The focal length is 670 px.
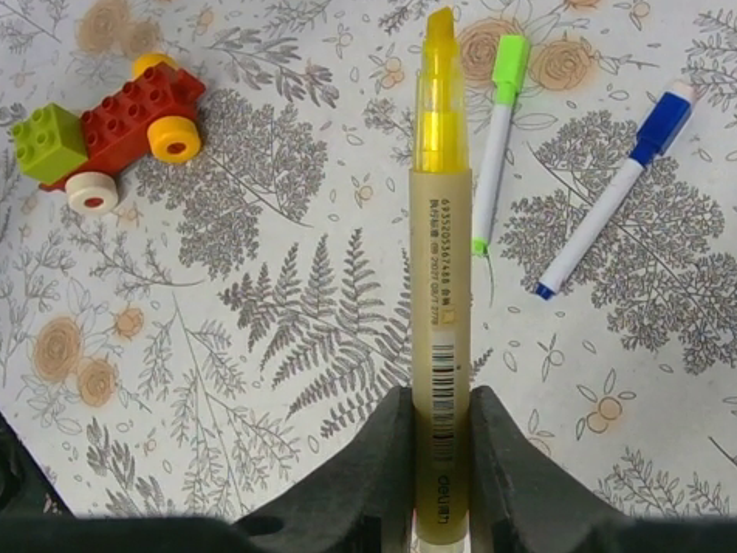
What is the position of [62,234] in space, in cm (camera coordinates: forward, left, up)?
(44.6, 19.0, 2.5)

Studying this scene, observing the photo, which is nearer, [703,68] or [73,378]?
[703,68]

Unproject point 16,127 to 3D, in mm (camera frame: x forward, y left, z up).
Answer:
(408, 198, 83)

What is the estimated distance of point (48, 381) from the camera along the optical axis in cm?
42.0

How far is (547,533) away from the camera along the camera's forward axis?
0.224 feet

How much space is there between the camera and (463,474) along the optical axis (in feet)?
0.415

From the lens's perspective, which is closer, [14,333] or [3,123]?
[14,333]

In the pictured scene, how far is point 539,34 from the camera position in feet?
1.083

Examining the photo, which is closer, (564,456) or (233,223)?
(564,456)

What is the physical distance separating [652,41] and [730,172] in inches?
2.94

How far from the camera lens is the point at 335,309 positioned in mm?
342

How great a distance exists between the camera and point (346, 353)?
1.093 feet

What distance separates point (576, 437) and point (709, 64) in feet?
0.576

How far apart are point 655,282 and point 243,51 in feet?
0.907

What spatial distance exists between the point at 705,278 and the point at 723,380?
0.043 m

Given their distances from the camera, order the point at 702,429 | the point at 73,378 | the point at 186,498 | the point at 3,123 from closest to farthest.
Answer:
the point at 702,429
the point at 186,498
the point at 73,378
the point at 3,123

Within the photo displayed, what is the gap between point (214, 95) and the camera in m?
0.418

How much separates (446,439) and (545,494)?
42mm

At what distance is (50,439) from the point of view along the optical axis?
0.408m

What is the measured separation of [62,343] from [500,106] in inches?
11.54

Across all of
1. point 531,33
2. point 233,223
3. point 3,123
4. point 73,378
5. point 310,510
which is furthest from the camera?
point 3,123

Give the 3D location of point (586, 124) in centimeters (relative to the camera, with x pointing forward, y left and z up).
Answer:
(30.7, -10.2, 7.1)

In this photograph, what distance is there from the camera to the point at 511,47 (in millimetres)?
320
